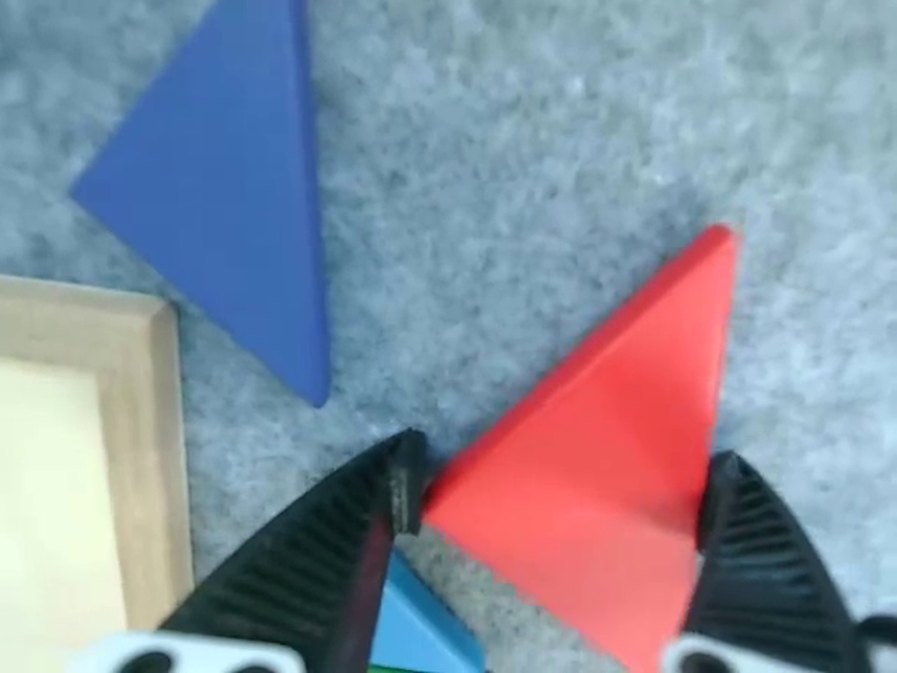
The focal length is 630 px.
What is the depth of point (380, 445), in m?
0.109
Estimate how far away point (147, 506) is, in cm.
11.0
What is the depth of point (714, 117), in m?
0.089
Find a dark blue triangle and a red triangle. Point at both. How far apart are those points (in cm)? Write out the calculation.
Dark blue triangle: at (203, 181), depth ≈ 8.6 cm
Red triangle: at (575, 498), depth ≈ 10.9 cm
Offset across the image ≈ 7.3 cm
Depth offset = 10.9 − 8.6 = 2.3 cm
Total distance = √(offset across the image² + depth offset²) = √(7.3² + 2.3²) = 7.7 cm
